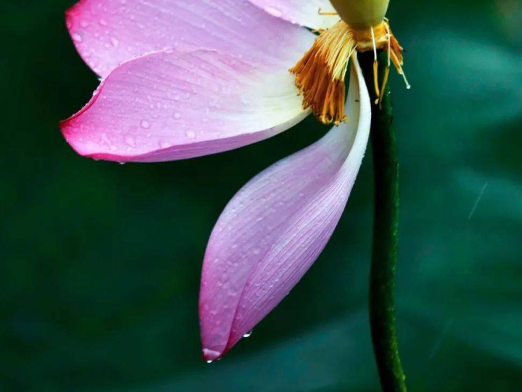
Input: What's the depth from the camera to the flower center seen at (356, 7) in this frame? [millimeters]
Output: 455mm
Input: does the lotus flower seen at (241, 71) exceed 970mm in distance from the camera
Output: No
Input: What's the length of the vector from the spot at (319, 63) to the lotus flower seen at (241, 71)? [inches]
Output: 1.1in
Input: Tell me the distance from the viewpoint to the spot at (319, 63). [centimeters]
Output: 48.4cm
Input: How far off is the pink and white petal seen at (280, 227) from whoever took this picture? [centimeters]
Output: 46.9cm
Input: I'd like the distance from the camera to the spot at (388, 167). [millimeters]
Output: 448mm
